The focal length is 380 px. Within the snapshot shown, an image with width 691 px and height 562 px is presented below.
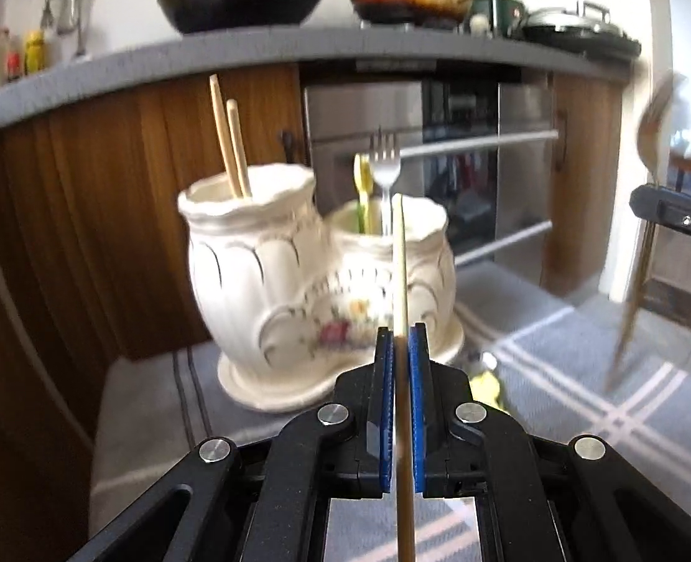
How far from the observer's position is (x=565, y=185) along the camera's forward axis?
83.4cm

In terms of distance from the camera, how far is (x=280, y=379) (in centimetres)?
24.3

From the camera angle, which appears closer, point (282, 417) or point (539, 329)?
point (282, 417)

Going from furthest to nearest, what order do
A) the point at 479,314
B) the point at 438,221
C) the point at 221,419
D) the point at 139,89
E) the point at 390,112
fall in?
the point at 390,112 → the point at 139,89 → the point at 479,314 → the point at 221,419 → the point at 438,221

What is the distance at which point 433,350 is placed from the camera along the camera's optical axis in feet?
0.859

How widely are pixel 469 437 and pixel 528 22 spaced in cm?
107.2

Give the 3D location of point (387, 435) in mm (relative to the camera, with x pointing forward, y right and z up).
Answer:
(78, 8, -34)

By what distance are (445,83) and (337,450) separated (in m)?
0.632

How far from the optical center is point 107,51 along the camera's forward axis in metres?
0.707

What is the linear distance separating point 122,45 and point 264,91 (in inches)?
25.59

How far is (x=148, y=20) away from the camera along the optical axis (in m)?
0.720

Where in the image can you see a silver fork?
[385,170]

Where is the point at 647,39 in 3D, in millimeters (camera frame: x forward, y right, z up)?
(681, 855, 695)

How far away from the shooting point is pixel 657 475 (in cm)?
15.1

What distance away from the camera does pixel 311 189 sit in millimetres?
214

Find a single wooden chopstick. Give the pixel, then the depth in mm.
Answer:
[400,264], 159 mm

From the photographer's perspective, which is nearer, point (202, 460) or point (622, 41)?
point (202, 460)

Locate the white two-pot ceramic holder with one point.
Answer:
(304, 295)

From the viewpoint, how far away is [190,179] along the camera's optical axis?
0.446 meters

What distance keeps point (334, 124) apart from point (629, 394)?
0.478 metres

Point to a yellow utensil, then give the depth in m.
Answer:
(487,382), 0.257 m
